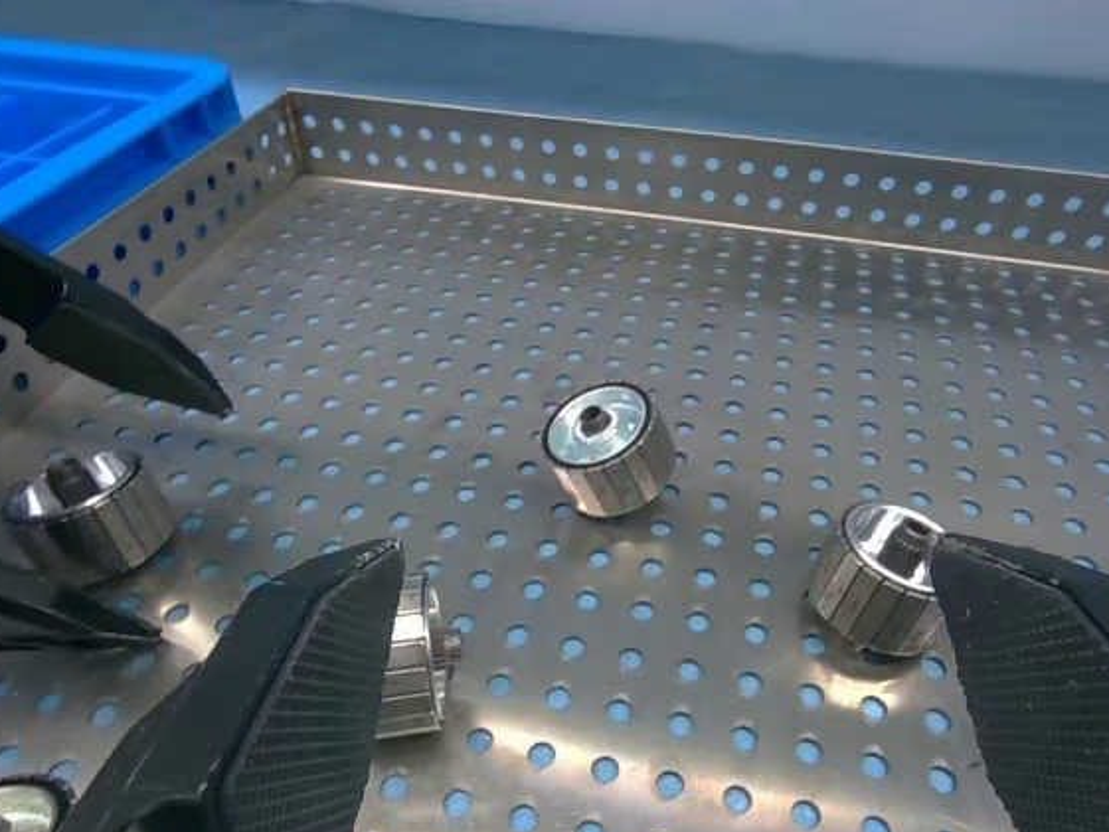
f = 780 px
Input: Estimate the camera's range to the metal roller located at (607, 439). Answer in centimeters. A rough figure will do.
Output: 23 centimeters
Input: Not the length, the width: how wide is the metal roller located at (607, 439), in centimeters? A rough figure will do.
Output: 3 centimeters
